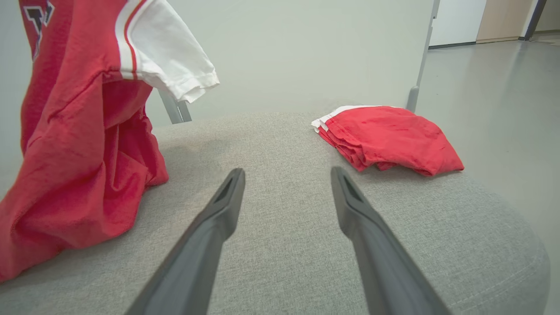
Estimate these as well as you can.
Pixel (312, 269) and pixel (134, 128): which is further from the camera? pixel (134, 128)
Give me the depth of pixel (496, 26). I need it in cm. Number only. 285.7
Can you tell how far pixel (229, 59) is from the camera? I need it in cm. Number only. 75.2
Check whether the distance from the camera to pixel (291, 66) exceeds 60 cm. Yes
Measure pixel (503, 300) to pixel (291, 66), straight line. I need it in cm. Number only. 79.0
